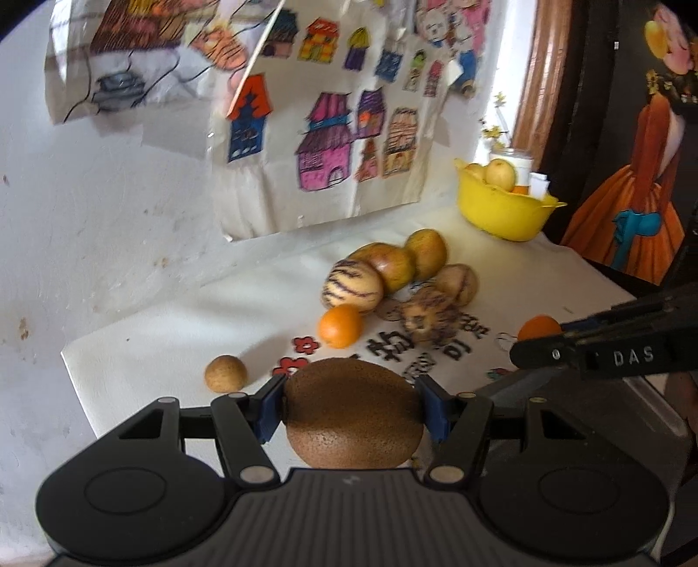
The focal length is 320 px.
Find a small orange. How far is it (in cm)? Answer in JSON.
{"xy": [340, 327], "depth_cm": 24.9}
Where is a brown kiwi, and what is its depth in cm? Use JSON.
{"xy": [352, 414], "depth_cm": 11.5}
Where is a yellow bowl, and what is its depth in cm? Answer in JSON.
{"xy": [514, 217], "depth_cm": 47.5}
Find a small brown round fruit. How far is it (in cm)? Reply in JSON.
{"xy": [226, 373], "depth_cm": 19.6}
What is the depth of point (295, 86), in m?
0.25
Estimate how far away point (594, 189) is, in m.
0.70
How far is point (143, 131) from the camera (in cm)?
18.2
